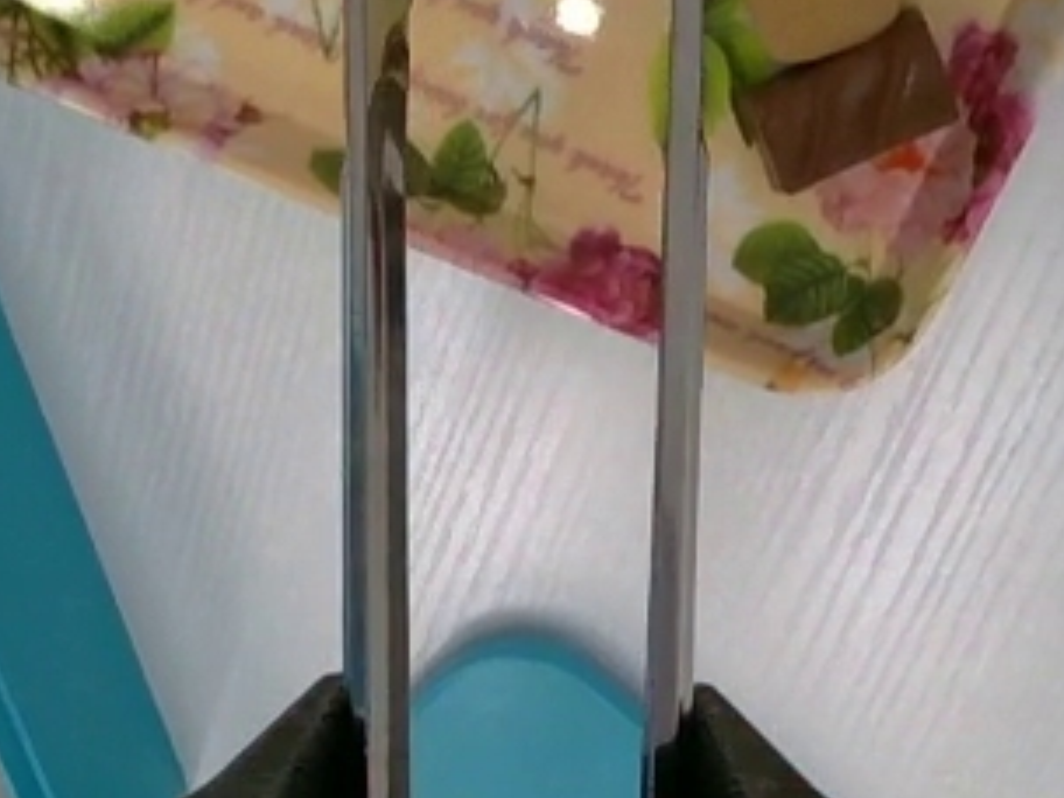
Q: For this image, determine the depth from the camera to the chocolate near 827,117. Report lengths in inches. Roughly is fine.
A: The chocolate near 827,117 sits about 9 in away.
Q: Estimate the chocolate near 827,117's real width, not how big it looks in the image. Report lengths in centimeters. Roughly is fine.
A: My estimate is 2 cm.
